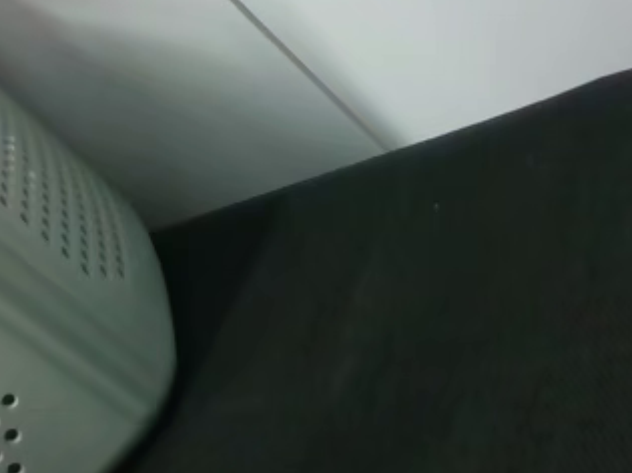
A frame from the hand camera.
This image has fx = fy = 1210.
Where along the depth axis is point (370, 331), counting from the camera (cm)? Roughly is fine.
Approximately 42 centimeters.

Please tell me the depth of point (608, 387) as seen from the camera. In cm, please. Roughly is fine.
32 centimeters from the camera.

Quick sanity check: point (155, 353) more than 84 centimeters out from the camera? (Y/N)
N

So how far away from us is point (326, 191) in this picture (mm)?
Estimated at 509 millimeters.

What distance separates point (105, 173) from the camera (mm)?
Looks like 658 millimeters.

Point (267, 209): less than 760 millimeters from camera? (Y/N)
Y

